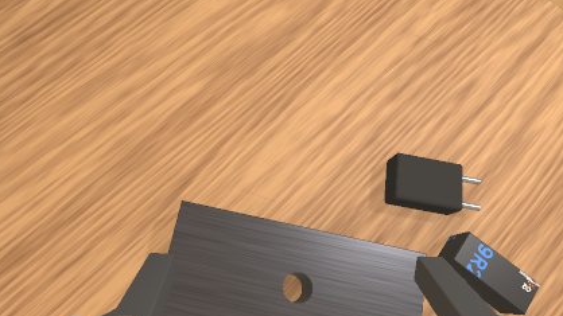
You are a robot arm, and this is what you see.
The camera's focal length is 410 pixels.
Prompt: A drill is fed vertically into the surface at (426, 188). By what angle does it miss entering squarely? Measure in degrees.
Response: 0

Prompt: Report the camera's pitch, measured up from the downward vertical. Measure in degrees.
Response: 21

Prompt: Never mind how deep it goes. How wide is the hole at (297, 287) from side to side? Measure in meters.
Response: 0.018

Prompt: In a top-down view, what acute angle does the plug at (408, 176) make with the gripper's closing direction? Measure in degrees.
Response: 9

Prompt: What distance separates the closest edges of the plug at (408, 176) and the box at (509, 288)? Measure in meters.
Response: 0.014

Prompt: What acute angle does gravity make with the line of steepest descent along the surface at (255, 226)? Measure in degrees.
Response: 90

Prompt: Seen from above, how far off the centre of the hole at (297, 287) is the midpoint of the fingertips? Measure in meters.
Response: 0.020

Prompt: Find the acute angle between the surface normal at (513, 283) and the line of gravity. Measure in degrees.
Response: 0

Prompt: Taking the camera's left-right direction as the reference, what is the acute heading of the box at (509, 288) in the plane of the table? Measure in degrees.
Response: 37

